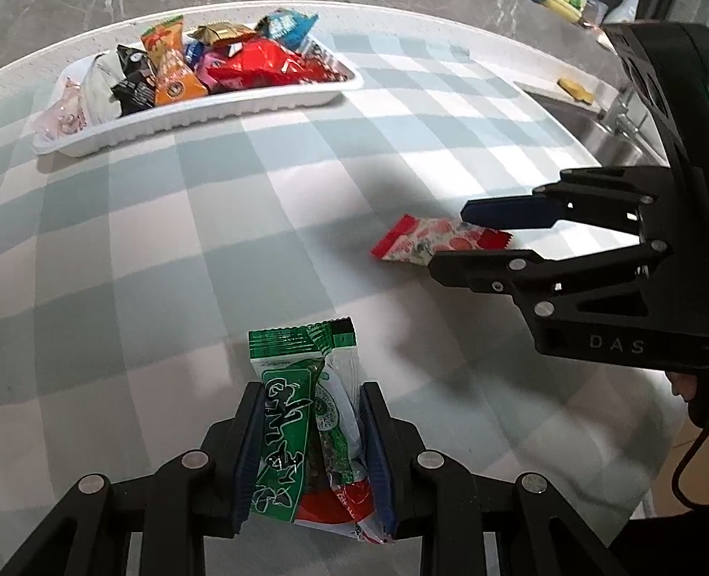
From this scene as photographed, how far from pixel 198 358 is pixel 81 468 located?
79mm

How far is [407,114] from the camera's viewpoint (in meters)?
0.301

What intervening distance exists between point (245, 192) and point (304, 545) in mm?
194

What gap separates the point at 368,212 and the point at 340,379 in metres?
0.131

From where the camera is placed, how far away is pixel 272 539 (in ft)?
0.366

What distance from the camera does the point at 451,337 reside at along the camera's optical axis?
7.17 inches

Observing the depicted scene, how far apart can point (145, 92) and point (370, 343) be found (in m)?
0.247

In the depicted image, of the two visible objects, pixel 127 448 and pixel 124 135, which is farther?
pixel 124 135

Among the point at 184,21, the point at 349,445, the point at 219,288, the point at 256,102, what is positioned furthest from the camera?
the point at 184,21

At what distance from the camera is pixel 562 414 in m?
0.173

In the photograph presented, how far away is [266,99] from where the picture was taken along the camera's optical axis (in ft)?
0.785

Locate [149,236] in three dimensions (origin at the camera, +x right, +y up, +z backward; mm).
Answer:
(-115, 31, -171)

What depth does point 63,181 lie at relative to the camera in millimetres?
177

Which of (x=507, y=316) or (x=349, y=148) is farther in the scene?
(x=349, y=148)

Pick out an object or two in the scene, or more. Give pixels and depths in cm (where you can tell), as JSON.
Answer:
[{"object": "yellow sponge", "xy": [575, 89]}, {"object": "green snack packet", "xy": [288, 441], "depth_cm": 10.2}, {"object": "checked tablecloth", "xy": [124, 281], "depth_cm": 15.4}, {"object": "white tray", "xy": [208, 110], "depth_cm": 22.3}, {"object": "metal sink", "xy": [600, 129]}]

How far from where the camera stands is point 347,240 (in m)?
0.200

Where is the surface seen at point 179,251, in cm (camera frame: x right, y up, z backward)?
(-9.4, 2.1, -17.1)

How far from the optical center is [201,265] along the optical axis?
0.169 metres
